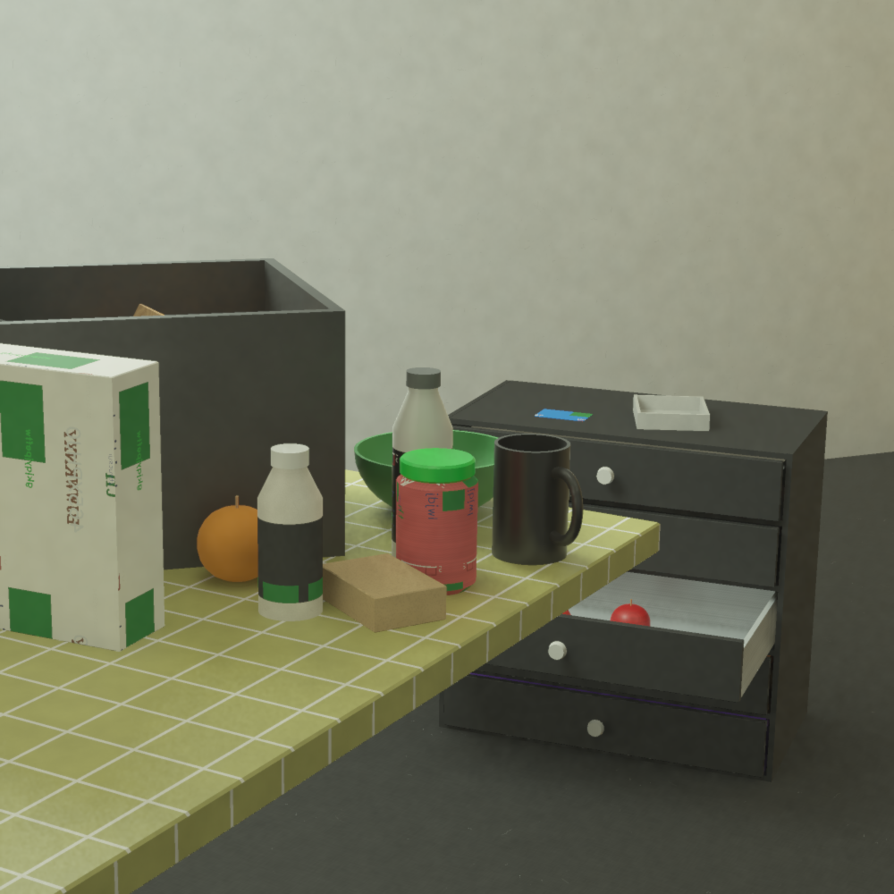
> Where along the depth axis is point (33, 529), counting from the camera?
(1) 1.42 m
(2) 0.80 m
(1)
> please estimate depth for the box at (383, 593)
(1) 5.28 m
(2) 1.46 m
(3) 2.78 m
(2)
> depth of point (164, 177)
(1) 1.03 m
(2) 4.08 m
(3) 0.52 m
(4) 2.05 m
(2)
